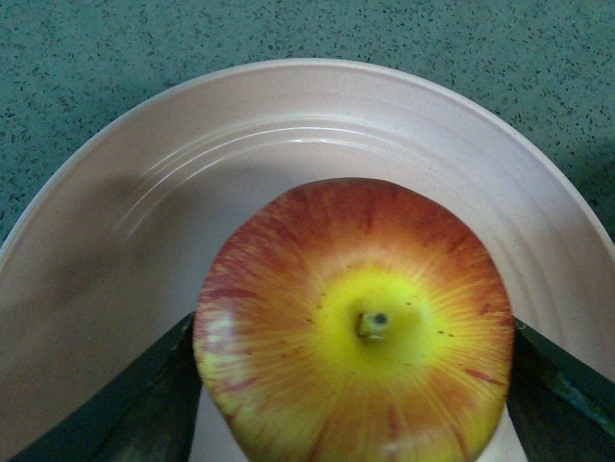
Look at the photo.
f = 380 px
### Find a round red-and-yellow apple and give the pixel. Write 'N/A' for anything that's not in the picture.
(356,327)

